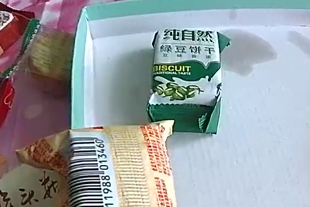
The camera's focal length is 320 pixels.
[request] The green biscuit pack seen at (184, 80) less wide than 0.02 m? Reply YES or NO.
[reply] NO
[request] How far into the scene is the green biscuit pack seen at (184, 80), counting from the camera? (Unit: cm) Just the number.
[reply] 17.6
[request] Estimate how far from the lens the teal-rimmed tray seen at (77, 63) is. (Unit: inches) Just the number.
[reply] 7.6
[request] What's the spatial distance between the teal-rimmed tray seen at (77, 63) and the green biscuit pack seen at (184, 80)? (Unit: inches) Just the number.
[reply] 2.6
